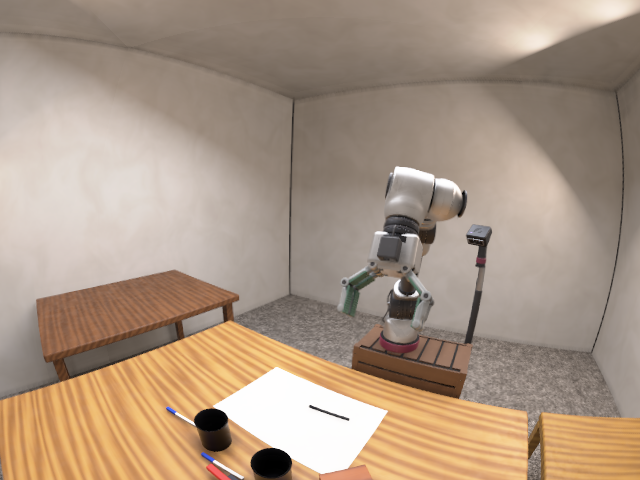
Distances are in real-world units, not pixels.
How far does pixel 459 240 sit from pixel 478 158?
0.91m

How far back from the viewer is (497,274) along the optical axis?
2.61 m

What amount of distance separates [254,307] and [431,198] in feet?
11.28

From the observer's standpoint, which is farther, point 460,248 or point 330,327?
point 330,327

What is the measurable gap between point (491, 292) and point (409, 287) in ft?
7.45

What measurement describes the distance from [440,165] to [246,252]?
2.48m

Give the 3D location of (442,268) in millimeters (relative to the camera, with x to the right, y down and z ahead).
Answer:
(1370, 319, 2959)

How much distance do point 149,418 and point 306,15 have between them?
252.8 cm

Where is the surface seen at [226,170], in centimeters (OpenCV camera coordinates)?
(-104.2, -77.4, 297.9)

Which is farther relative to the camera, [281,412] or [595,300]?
[595,300]

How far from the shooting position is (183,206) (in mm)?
2581

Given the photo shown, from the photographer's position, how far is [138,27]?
146.6cm

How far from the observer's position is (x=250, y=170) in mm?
3282

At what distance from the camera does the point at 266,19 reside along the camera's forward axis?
1.69m

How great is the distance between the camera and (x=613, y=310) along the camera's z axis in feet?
5.52

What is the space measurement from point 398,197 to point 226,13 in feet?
6.89

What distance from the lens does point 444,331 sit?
117.06 inches

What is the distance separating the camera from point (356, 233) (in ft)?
11.51

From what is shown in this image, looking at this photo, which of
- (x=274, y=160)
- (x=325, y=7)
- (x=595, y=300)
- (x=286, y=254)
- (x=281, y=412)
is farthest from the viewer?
(x=286, y=254)

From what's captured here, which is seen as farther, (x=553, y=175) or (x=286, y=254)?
(x=286, y=254)

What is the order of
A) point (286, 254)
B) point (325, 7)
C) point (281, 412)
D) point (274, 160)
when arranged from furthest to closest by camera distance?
point (286, 254), point (274, 160), point (325, 7), point (281, 412)

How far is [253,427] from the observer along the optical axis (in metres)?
0.78

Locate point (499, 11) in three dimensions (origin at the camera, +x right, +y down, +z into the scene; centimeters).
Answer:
(123.4, -157.1, 121.3)
